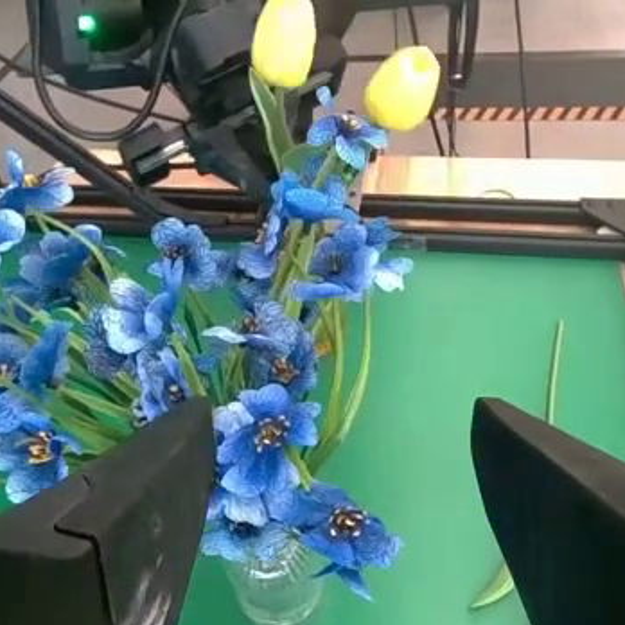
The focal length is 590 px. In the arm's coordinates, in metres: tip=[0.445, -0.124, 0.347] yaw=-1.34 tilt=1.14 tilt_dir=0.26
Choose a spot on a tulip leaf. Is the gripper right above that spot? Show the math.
Tulip leaf: at (485, 600)
Going straight down, the gripper lands at: (343, 568)
Offset right in the picture ≈ 0.107 m
Offset up in the picture ≈ 0.088 m, after correcting for the viewing angle (in raw pixels, the point is below the landing spot)
Picture right, in the arm's axes = (cos(yaw), sin(yaw)) = (cos(-1.34), sin(-1.34)) = (0.229, -0.973)
Picture up, in the arm's axes = (-sin(yaw), cos(yaw)) = (0.973, 0.229)
Move = offset right × picture right + offset up × picture up = 0.107 × (0.229, -0.973) + 0.088 × (0.973, 0.229) = (0.110, -0.084) m
Target = tip + move = (0.445, -0.124) + (0.110, -0.084) = (0.555, -0.208) m
Distance to move = √(0.110² + (-0.084)²) = 0.138 m
Lined up (within 0.02 m)? 0.138 ≥ 0.02, so no
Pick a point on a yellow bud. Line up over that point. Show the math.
Yellow bud: at (404, 79)
Going straight down, the gripper lands at: (343, 568)
Offset right in the picture ≈ 0.034 m
Offset up in the picture ≈ 0.172 m
Picture right, in the arm's axes = (cos(yaw), sin(yaw)) = (cos(-1.34), sin(-1.34)) = (0.229, -0.973)
Picture up, in the arm's axes = (-sin(yaw), cos(yaw)) = (0.973, 0.229)
Move = offset right × picture right + offset up × picture up = 0.034 × (0.229, -0.973) + 0.172 × (0.973, 0.229) = (0.175, 0.006) m
Target = tip + move = (0.445, -0.124) + (0.175, 0.006) = (0.620, -0.118) m
Distance to move = √(0.175² + 0.006²) = 0.175 m
Already lined up (within 0.02 m)? 0.175 ≥ 0.02, so no
